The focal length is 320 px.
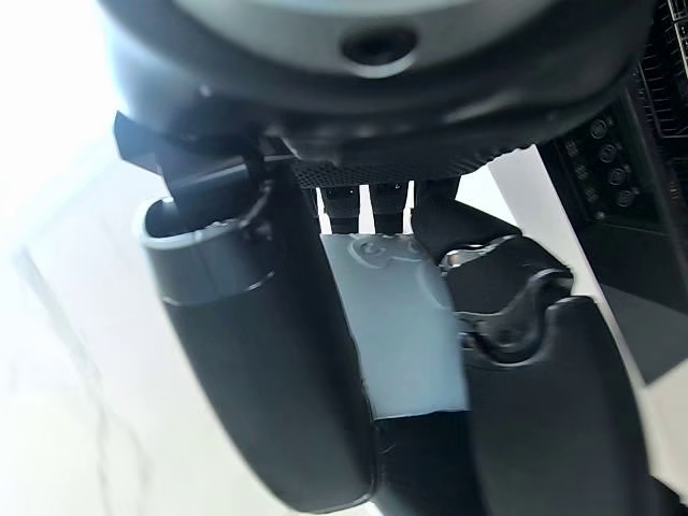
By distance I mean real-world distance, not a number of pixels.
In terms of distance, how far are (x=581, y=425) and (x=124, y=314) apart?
0.572m

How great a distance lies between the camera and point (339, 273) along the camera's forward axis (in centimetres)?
10.3

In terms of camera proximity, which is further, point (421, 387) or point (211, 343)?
point (421, 387)

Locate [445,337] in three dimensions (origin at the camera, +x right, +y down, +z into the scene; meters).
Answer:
(0.029, 0.019, 0.090)

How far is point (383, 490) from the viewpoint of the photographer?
0.091 meters

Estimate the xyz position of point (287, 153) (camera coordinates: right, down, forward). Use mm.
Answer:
(-10, -22, 62)

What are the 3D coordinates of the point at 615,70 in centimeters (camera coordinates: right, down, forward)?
(4.3, -3.1, 5.0)

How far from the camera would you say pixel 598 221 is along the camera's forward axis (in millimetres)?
309

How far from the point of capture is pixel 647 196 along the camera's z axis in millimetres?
310

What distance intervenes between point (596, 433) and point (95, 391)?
2.084 feet

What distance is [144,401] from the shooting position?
0.510 metres

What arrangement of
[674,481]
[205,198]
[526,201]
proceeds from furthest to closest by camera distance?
[674,481], [526,201], [205,198]

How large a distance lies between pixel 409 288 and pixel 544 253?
0.036 m

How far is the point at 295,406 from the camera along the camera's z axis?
0.071m

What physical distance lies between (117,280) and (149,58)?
0.553 m

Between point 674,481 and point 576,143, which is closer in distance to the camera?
point 576,143

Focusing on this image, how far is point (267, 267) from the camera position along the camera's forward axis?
0.062 metres

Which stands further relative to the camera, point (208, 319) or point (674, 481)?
point (674, 481)

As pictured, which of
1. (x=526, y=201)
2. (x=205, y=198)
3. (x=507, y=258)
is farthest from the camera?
(x=526, y=201)

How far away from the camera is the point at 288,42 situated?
4.4 cm

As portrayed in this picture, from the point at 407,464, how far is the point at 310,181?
3.33 inches

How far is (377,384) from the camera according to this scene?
9.0cm
